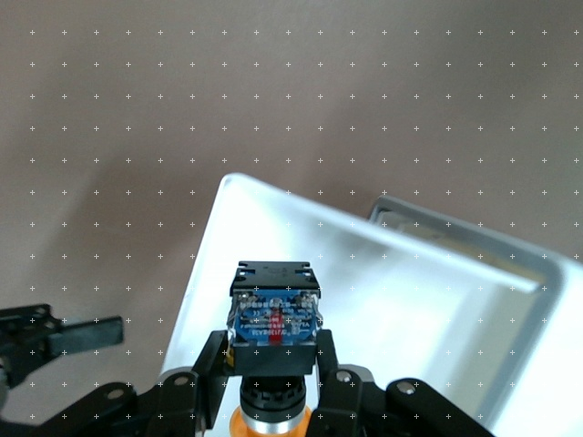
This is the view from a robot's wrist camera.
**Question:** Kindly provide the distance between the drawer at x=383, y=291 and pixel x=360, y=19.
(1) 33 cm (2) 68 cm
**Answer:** 1

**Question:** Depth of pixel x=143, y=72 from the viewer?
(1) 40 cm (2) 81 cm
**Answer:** 1

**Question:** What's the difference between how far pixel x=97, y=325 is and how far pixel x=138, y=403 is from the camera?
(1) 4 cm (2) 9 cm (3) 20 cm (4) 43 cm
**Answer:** 3

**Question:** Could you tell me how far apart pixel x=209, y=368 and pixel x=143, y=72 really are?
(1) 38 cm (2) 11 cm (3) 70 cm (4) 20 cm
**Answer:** 1

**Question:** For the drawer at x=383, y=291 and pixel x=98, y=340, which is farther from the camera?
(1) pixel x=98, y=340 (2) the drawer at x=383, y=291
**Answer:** 1

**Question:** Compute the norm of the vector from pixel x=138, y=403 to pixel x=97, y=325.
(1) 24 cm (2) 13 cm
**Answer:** 1

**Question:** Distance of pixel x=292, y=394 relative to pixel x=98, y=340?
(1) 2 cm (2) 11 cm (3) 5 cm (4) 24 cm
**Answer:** 4

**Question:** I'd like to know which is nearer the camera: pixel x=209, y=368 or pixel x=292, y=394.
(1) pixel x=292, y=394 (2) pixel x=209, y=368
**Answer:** 2

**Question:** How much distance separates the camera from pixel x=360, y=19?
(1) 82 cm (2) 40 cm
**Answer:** 2

